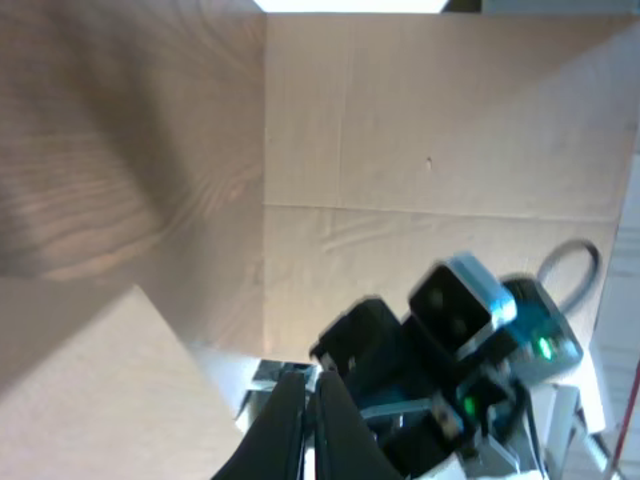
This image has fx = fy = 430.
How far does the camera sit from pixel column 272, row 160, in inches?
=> 36.5
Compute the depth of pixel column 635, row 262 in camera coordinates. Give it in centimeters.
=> 220.9
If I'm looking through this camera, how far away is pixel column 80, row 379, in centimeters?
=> 18.8
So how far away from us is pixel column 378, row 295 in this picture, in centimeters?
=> 99.8
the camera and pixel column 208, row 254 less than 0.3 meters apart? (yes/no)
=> No
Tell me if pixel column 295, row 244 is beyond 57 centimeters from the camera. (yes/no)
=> Yes
